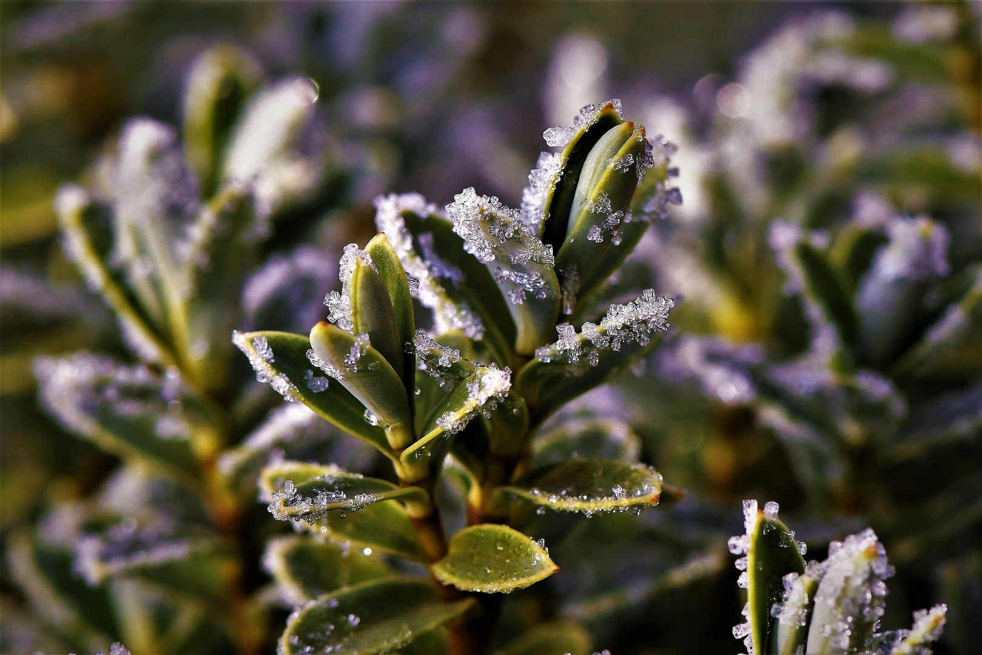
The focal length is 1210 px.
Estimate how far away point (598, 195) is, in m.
0.11
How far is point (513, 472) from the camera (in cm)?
12.2
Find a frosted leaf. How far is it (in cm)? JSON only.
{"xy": [112, 396], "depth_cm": 14.5}
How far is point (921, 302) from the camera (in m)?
0.15
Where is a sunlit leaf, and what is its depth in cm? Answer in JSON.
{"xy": [493, 560], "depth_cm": 11.4}
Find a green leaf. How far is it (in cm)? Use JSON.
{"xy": [217, 281], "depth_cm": 15.0}
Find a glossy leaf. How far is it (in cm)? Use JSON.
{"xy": [599, 208], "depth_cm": 10.7}
